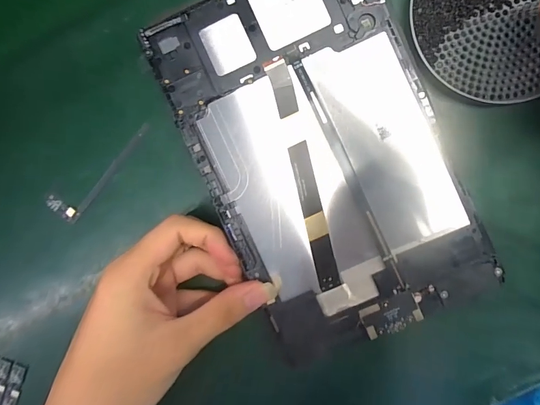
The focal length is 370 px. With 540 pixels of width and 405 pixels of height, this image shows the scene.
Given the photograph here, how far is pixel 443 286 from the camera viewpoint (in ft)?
0.767

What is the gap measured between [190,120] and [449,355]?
249 mm

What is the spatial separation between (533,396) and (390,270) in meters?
0.166

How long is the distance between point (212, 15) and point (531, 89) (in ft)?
0.703

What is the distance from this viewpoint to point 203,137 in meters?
0.249

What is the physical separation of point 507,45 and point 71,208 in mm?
332

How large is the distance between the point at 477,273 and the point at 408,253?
44 millimetres

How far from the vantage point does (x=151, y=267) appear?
0.793 feet

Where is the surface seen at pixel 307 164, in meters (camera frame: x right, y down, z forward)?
(0.025, -0.025, 0.241)

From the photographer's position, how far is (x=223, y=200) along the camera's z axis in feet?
0.824

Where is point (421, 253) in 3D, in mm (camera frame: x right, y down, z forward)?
(97, 33, 234)

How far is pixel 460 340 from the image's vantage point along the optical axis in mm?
274

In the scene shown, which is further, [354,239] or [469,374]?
[469,374]

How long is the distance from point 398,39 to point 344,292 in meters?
0.166

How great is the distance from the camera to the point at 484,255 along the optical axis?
0.225 meters

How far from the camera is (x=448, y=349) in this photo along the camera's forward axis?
0.276 m

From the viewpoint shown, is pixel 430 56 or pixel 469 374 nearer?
pixel 430 56

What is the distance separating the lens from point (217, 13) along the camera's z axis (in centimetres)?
23.4

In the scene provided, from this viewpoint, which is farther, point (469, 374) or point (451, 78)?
point (469, 374)

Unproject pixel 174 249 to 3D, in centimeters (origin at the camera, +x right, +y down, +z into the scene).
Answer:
(-5.9, 2.8, 25.1)

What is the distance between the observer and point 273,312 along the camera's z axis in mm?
260
